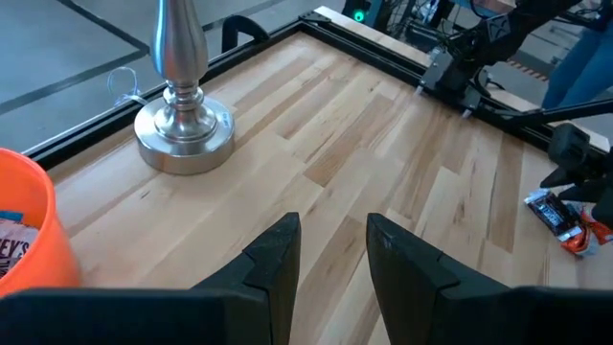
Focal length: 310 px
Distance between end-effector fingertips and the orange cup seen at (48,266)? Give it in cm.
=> 23.6 cm.
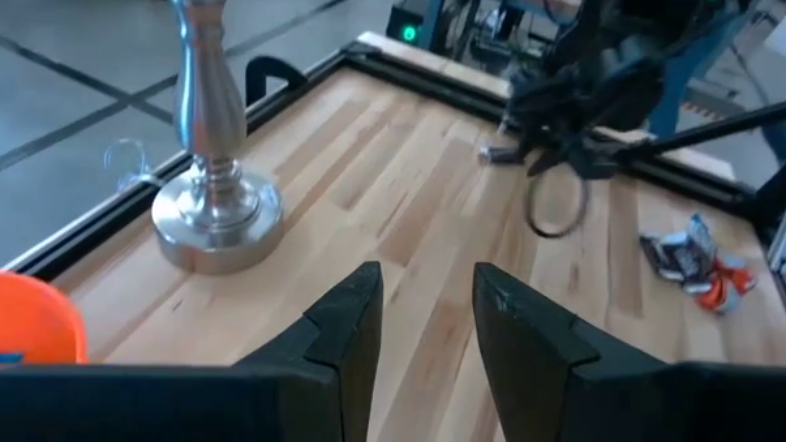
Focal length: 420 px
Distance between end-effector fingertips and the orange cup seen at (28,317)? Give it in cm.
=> 29.5 cm.
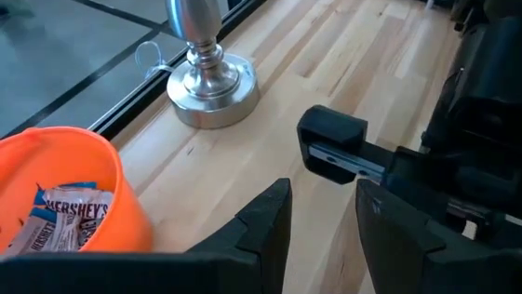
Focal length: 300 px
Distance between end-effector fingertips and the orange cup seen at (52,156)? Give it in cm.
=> 30.0 cm.
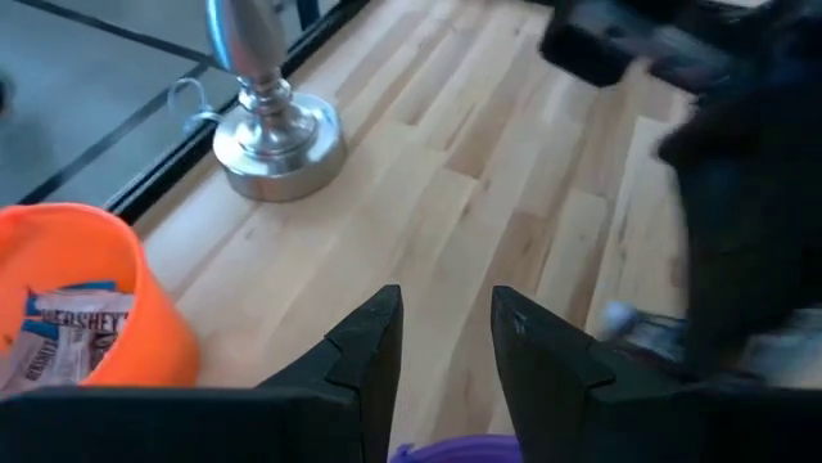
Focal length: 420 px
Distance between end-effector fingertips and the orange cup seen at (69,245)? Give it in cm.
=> 29.2 cm.
